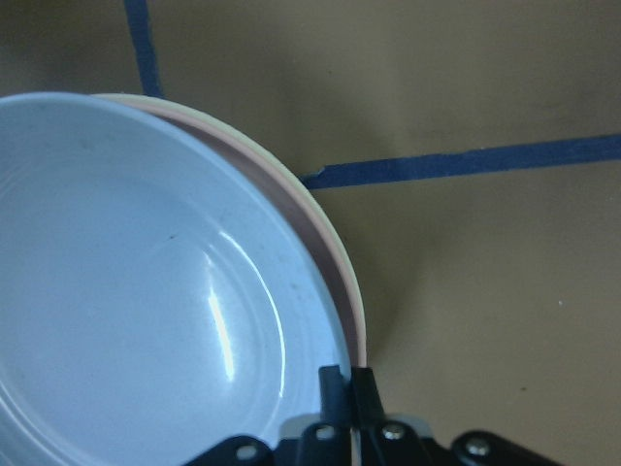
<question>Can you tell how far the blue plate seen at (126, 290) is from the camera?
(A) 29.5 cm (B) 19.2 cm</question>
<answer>B</answer>
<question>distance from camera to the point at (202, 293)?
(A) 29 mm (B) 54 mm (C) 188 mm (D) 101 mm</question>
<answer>C</answer>
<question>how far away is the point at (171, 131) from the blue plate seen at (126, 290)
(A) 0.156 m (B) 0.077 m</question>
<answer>B</answer>
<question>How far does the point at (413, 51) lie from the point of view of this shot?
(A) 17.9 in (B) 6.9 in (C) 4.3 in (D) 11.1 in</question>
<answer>B</answer>
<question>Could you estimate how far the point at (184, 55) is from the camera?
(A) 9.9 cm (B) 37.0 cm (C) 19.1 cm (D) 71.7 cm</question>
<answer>C</answer>
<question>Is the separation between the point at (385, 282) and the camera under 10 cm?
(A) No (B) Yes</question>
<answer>A</answer>
